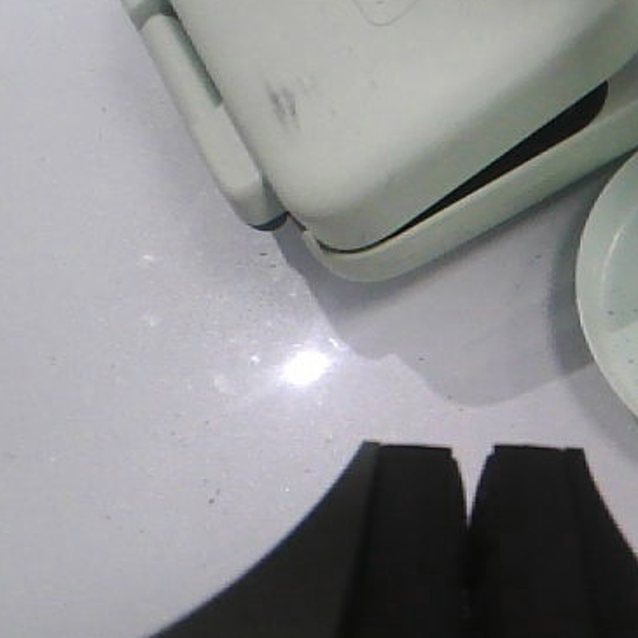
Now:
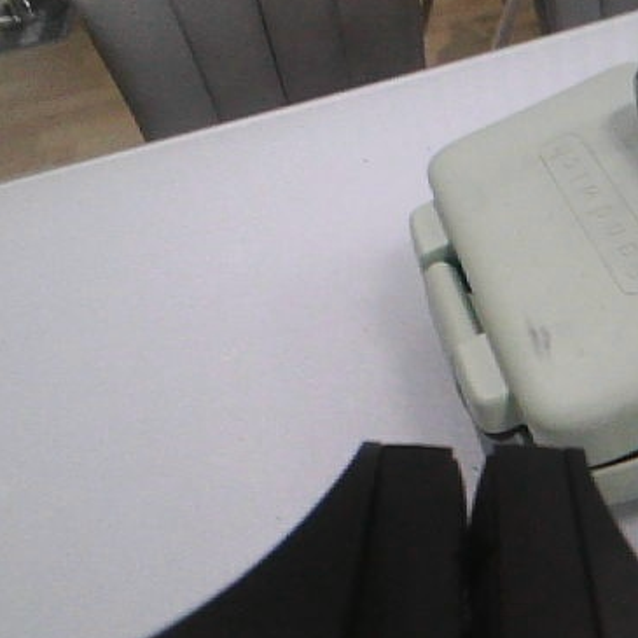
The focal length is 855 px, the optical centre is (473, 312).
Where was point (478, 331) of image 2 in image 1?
[215, 101]
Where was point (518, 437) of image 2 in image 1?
[288, 226]
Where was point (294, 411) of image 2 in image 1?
[48, 223]
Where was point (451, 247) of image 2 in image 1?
out of view
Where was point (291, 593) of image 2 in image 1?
on the gripper
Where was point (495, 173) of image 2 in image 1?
out of view
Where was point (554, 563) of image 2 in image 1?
on the gripper
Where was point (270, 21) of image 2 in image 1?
out of view
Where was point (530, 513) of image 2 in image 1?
on the gripper
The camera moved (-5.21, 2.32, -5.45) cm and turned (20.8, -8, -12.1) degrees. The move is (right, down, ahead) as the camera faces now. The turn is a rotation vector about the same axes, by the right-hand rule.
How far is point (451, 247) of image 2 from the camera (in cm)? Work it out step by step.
In image 1: out of view, so can't triangulate
Depth by eye: about 49.7 cm
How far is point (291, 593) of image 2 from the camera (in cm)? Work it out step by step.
In image 1: it moves with the camera, so can't triangulate
Depth by eye: about 7.9 cm
